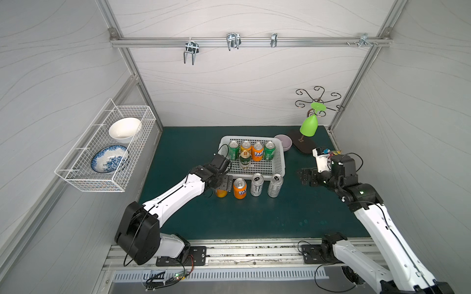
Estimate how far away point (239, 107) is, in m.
1.15
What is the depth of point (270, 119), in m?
1.25
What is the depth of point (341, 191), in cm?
52.6
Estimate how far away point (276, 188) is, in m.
0.84
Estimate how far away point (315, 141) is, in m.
1.16
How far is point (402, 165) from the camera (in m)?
0.74
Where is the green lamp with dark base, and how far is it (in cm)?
(303, 141), 115.4 cm
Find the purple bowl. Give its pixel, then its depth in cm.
(286, 141), 112.1 cm
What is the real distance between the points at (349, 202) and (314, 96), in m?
0.63
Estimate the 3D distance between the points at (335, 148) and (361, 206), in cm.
76.0
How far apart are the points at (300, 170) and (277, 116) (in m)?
0.60
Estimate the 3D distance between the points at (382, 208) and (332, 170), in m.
0.16
